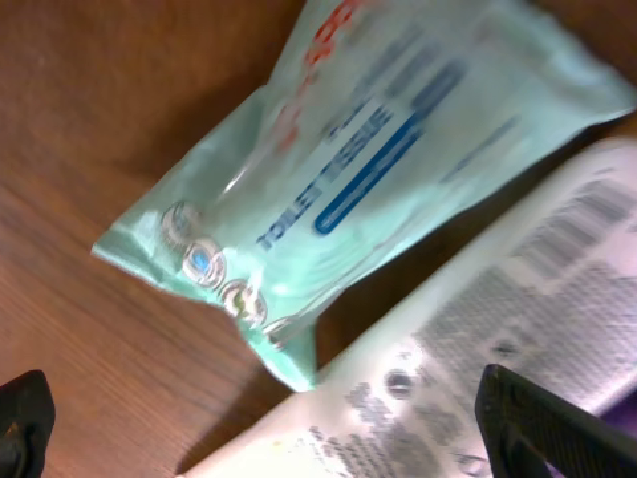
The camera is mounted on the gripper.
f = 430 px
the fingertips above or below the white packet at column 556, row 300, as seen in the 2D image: below
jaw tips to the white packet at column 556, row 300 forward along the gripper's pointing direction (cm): 1.5
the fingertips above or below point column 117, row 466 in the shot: above
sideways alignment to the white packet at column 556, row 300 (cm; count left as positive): -7.0
